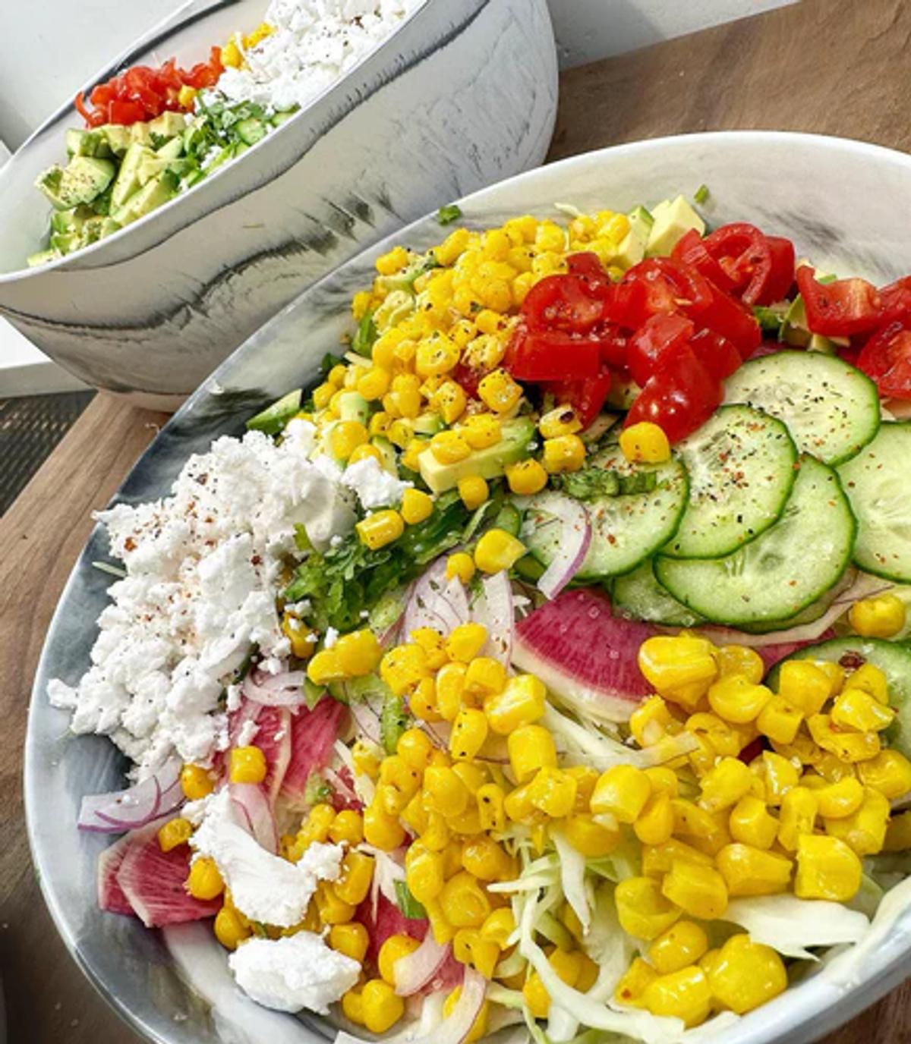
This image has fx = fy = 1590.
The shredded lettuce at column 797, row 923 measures 1 cm across.
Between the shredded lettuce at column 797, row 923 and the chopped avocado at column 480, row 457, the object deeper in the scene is the chopped avocado.
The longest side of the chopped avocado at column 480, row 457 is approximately 3 cm.
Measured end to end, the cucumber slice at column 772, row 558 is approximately 4 cm.
